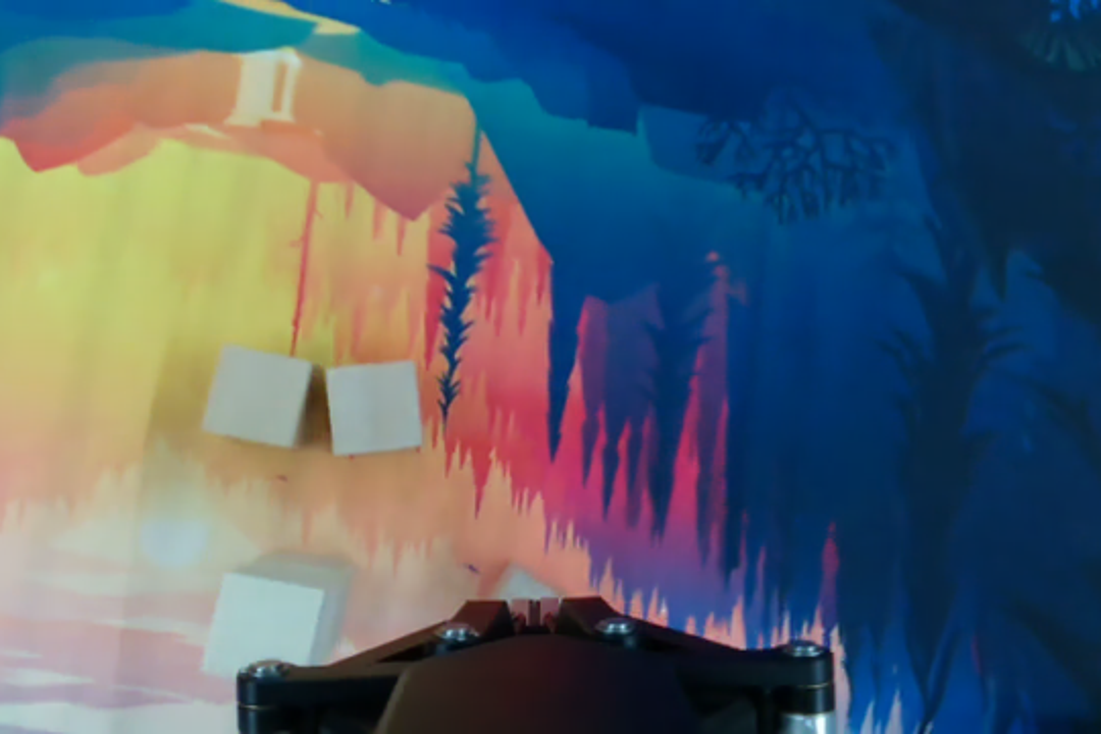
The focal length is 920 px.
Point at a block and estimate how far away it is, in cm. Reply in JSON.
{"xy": [264, 380], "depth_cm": 31.1}
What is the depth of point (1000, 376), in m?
0.37
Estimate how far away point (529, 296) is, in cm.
35.2
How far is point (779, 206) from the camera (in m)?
0.36
